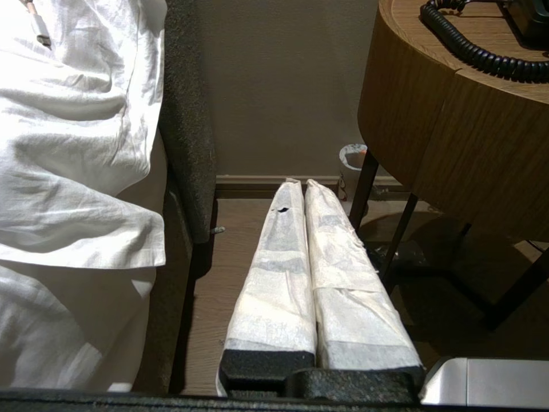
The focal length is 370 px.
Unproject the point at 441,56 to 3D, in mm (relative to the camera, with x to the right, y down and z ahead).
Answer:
(159, -142, 353)

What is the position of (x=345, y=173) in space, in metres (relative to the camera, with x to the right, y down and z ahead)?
(0.175, -0.079, 0.905)

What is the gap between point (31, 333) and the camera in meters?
0.259

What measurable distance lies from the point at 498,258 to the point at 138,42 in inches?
35.93

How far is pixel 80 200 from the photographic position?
0.891 feet

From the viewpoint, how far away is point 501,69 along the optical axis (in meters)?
0.333

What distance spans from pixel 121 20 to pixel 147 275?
282mm

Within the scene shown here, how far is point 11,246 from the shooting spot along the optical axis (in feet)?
0.825

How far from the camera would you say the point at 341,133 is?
0.901m

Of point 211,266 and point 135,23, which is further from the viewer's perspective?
point 211,266

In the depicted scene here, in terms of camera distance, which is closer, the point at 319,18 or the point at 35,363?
the point at 35,363

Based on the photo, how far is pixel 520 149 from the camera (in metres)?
0.333

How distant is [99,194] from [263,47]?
1.840 feet

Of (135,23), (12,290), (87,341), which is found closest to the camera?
(12,290)

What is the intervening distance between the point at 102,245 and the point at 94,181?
0.202ft

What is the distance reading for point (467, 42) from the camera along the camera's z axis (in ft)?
1.162

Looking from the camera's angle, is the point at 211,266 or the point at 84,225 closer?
the point at 84,225

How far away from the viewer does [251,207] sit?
40.68 inches

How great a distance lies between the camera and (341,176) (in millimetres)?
935

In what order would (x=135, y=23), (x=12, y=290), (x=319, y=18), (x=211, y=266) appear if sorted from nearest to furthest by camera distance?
(x=12, y=290), (x=135, y=23), (x=319, y=18), (x=211, y=266)

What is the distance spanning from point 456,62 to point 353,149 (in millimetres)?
561

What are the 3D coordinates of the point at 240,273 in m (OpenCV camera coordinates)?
(-0.080, 0.160, 0.880)

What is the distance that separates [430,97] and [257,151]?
0.618m
